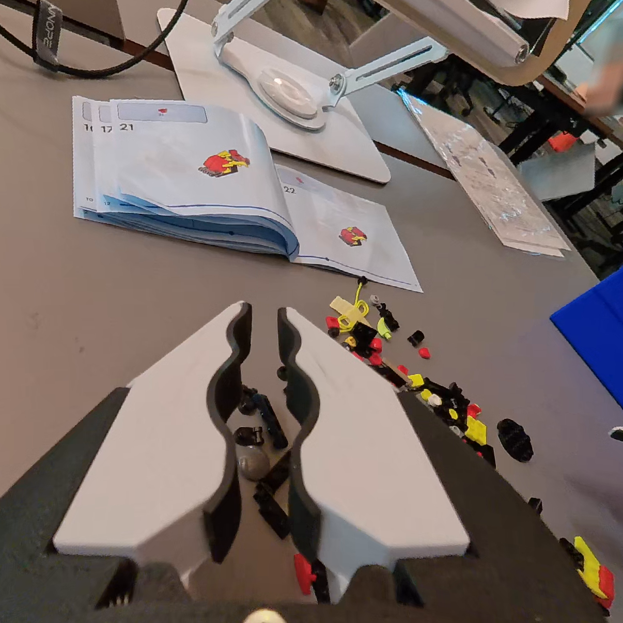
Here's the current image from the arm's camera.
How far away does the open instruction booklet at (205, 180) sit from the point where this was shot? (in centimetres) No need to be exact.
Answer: 25 cm.
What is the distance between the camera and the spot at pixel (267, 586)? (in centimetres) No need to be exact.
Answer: 15 cm.
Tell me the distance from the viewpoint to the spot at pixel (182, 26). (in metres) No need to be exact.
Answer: 0.39 m.
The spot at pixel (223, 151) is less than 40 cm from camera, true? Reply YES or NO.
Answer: YES.
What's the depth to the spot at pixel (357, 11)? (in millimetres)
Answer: 4055 mm.
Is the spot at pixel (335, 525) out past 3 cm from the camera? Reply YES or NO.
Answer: YES.
